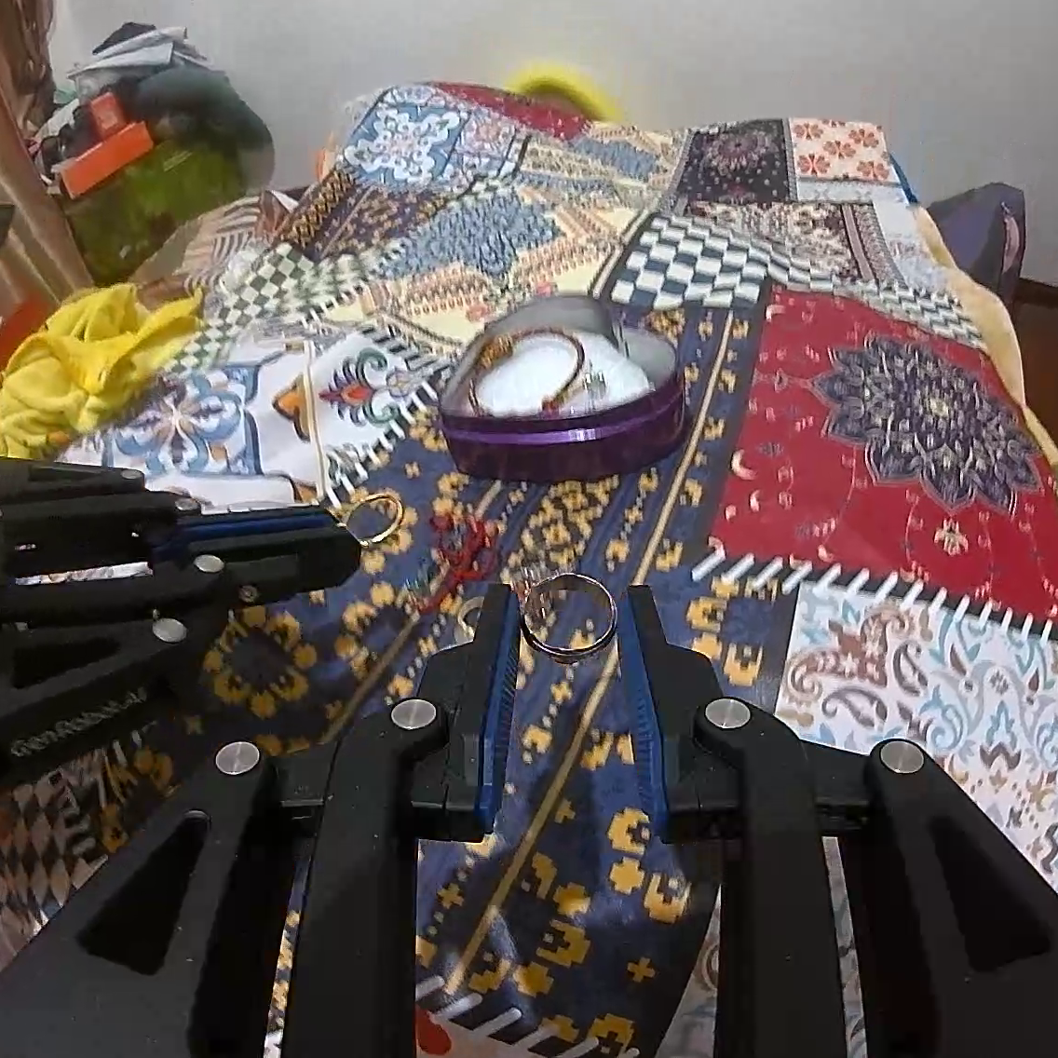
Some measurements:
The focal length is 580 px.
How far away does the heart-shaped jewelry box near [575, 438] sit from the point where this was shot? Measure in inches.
8.6 in

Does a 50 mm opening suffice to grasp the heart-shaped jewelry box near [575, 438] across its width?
No

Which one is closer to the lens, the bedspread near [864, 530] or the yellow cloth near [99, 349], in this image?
The bedspread

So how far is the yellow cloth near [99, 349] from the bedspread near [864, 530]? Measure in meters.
0.753 m

